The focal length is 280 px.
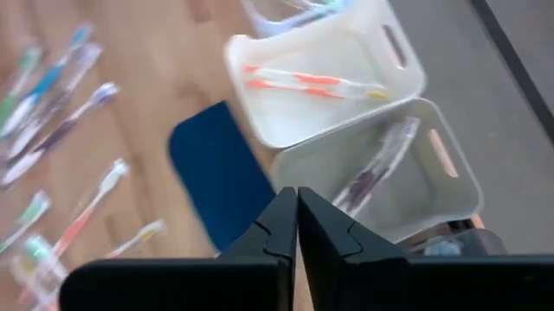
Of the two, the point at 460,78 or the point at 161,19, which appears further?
the point at 460,78

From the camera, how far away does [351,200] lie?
0.348 meters

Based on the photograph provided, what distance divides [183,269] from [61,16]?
503 mm

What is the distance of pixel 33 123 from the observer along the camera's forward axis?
360mm

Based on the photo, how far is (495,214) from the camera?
120.6 cm

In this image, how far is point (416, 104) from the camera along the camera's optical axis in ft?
1.018

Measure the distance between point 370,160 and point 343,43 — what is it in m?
0.165

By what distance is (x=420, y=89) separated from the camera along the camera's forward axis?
30.5 cm

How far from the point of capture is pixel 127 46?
38.7 centimetres

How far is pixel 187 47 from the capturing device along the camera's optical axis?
1.280 ft

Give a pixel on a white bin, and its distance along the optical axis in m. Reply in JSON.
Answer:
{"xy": [320, 82], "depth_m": 0.356}

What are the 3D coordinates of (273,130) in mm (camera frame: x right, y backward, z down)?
(-3, -369, -30)

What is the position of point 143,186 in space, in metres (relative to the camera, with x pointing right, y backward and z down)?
(-0.168, -0.356, 0.042)

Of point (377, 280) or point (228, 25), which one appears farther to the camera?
point (228, 25)

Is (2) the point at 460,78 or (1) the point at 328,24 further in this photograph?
(2) the point at 460,78

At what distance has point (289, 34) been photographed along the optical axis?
13.32 inches

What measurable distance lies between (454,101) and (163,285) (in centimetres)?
154.0

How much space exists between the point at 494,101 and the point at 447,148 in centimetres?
132.3

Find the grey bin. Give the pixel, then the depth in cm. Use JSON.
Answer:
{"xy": [415, 185], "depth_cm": 36.4}
